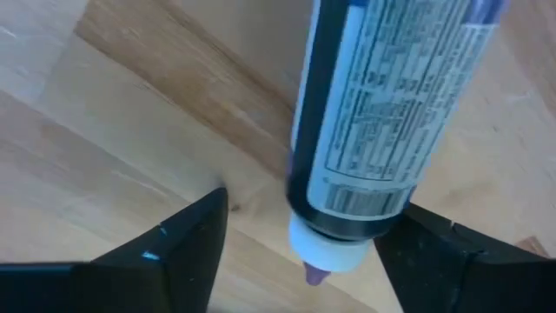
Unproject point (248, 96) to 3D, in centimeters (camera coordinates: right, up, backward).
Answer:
(-0.9, 1.8, -8.7)

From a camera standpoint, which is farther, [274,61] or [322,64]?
[274,61]

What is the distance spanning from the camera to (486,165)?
0.342ft

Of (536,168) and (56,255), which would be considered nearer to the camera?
(536,168)

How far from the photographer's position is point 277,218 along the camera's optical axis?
4.62 inches

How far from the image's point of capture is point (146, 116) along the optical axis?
90 millimetres

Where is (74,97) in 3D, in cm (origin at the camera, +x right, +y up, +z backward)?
(-6.2, 1.8, -8.5)

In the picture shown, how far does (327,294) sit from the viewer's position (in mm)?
151

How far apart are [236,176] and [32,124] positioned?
68 millimetres

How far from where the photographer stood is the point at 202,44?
7.8 centimetres

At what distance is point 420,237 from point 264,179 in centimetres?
5.5

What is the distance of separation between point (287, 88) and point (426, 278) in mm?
64

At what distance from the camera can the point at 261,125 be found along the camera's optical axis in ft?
0.303

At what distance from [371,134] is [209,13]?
5.2cm

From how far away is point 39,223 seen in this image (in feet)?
0.380

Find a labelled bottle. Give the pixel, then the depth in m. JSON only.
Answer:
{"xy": [382, 114], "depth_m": 0.055}

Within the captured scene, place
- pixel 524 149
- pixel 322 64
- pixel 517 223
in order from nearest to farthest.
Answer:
1. pixel 322 64
2. pixel 524 149
3. pixel 517 223

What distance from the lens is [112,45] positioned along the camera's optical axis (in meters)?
0.077
